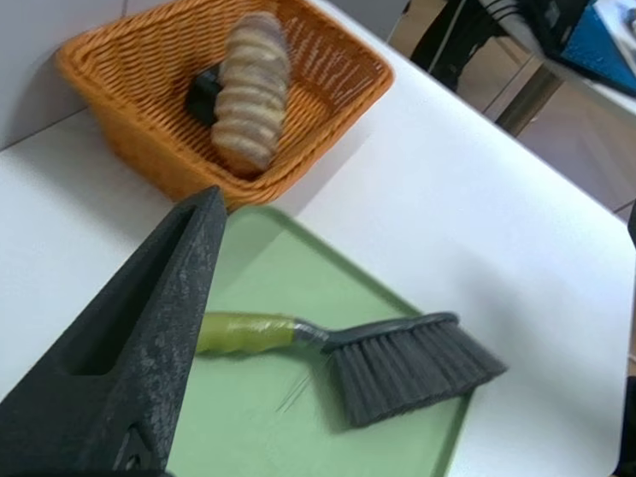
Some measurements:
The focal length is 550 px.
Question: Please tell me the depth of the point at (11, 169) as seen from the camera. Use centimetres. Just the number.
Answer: 46.4

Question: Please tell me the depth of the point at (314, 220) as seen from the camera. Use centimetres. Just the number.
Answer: 54.9

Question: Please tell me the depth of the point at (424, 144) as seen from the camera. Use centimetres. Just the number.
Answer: 68.9

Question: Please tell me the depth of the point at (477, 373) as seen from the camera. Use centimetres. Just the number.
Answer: 43.9

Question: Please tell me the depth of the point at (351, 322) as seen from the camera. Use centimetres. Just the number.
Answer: 48.7

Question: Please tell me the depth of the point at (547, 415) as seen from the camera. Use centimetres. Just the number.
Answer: 50.4

